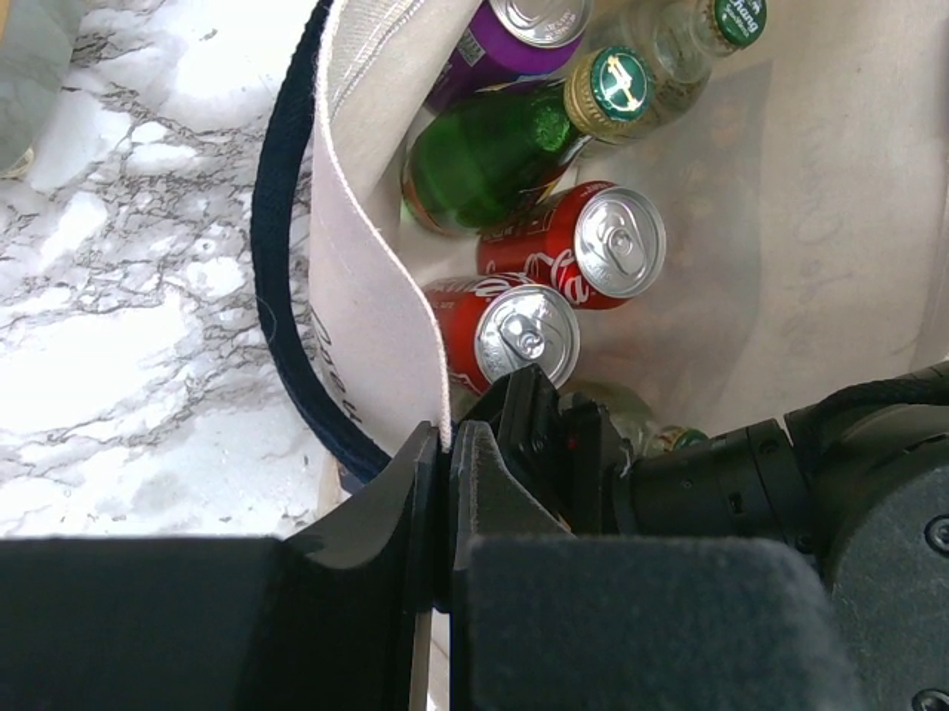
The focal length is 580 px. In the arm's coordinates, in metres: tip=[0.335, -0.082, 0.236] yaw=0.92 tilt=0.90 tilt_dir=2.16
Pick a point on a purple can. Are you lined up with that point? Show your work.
Purple can: at (515, 37)
Going straight down, the gripper lands at: (330, 381)
Gap right in the image ≈ 0.068 m
Gap up in the image ≈ 0.161 m
Image right, in the arm's axes = (cos(yaw), sin(yaw)) = (cos(0.92), sin(0.92)) = (0.606, 0.796)
Image up, in the arm's axes = (-sin(yaw), cos(yaw)) = (-0.796, 0.606)
Move = gap right × image right + gap up × image up = 0.068 × (0.606, 0.796) + 0.161 × (-0.796, 0.606) = (-0.087, 0.152) m
Goal = tip + move = (0.335, -0.082) + (-0.087, 0.152) = (0.248, 0.070) m
Distance to move = √((-0.087)² + 0.152²) = 0.175 m
Lined up (within 0.02 m)? 0.175 ≥ 0.02, so no
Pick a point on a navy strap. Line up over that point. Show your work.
Navy strap: at (347, 443)
Going straight down, the gripper lands at: (330, 381)
Gap right in the image ≈ -0.020 m (measured parallel to the ground, though from here the point appears right of the landing spot)
Gap up in the image ≈ -0.007 m
Image right, in the arm's axes = (cos(yaw), sin(yaw)) = (cos(0.92), sin(0.92)) = (0.606, 0.796)
Image up, in the arm's axes = (-sin(yaw), cos(yaw)) = (-0.796, 0.606)
Move = gap right × image right + gap up × image up = -0.020 × (0.606, 0.796) + (-0.007) × (-0.796, 0.606) = (-0.007, -0.020) m
Goal = tip + move = (0.335, -0.082) + (-0.007, -0.020) = (0.328, -0.102) m
Distance to move = √((-0.007)² + (-0.020)²) = 0.021 m
Lined up to begin with (within 0.02 m)? 0.021 ≥ 0.02, so no
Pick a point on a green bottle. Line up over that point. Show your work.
Green bottle: at (485, 162)
Going straight down, the gripper lands at: (330, 381)
Gap right in the image ≈ 0.052 m
Gap up in the image ≈ 0.103 m
Image right, in the arm's axes = (cos(yaw), sin(yaw)) = (cos(0.92), sin(0.92)) = (0.606, 0.796)
Image up, in the arm's axes = (-sin(yaw), cos(yaw)) = (-0.796, 0.606)
Move = gap right × image right + gap up × image up = 0.052 × (0.606, 0.796) + 0.103 × (-0.796, 0.606) = (-0.050, 0.104) m
Goal = tip + move = (0.335, -0.082) + (-0.050, 0.104) = (0.285, 0.022) m
Distance to move = √((-0.050)² + 0.104²) = 0.115 m
Lined up to begin with (within 0.02 m)? 0.115 ≥ 0.02, so no
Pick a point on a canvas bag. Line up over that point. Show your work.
Canvas bag: at (795, 185)
Going straight down, the gripper lands at: (330, 381)
Gap right in the image ≈ 0.186 m
Gap up in the image ≈ 0.094 m
Image right, in the arm's axes = (cos(yaw), sin(yaw)) = (cos(0.92), sin(0.92)) = (0.606, 0.796)
Image up, in the arm's axes = (-sin(yaw), cos(yaw)) = (-0.796, 0.606)
Move = gap right × image right + gap up × image up = 0.186 × (0.606, 0.796) + 0.094 × (-0.796, 0.606) = (0.038, 0.205) m
Goal = tip + move = (0.335, -0.082) + (0.038, 0.205) = (0.373, 0.123) m
Distance to move = √(0.038² + 0.205²) = 0.208 m
Lined up to begin with (within 0.02 m)? 0.208 ≥ 0.02, so no
